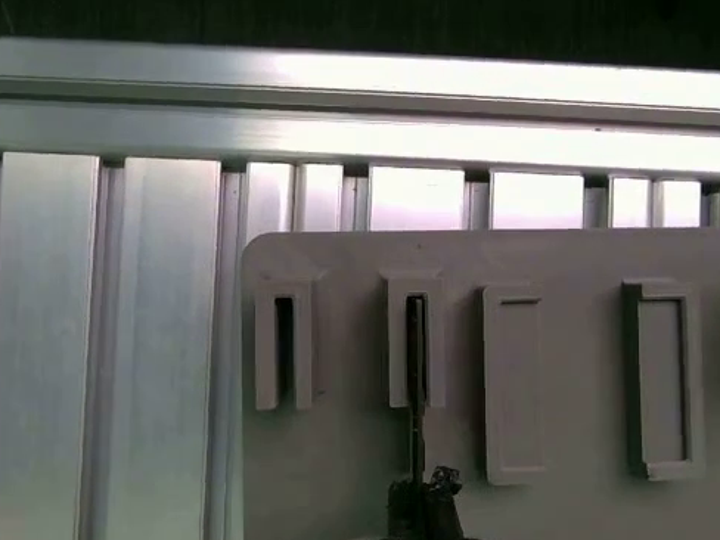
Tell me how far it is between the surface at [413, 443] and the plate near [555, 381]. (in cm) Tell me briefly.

It comes to 4.9 centimeters.

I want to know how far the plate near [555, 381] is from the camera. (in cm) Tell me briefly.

I'd say 18.2 centimeters.

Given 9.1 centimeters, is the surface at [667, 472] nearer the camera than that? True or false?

false

